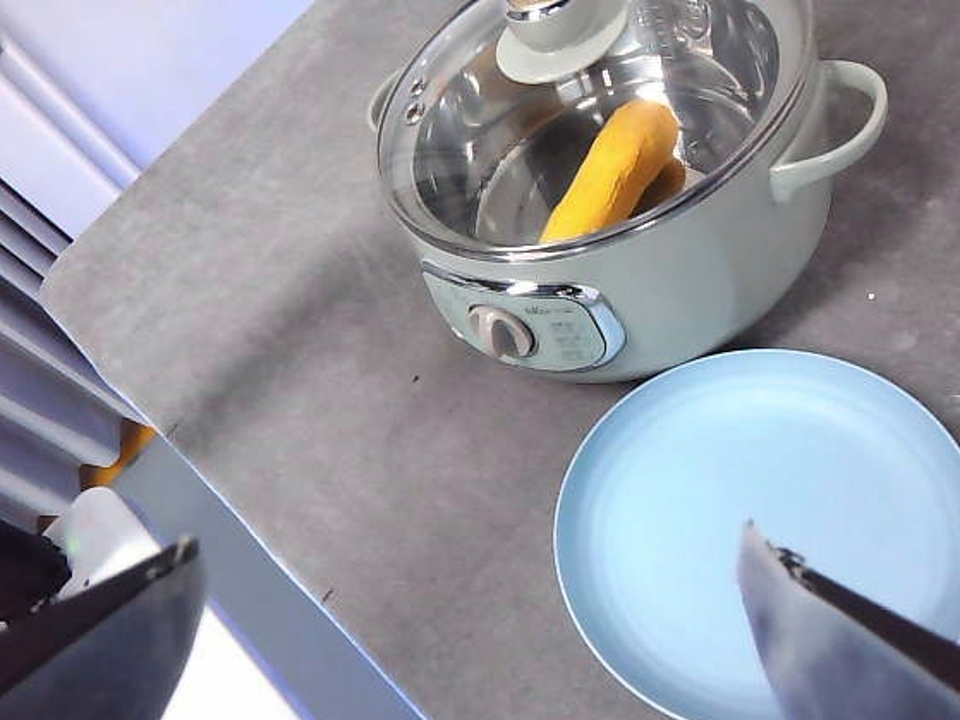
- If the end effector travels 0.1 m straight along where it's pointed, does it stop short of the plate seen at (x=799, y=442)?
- Yes.
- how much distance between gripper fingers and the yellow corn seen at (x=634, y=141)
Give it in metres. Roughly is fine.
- 0.38 m.
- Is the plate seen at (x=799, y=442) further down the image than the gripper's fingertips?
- No.
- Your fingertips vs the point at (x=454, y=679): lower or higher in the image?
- Higher.
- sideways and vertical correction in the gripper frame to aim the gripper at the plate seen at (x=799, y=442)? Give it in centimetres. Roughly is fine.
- 17 cm right and 9 cm down.
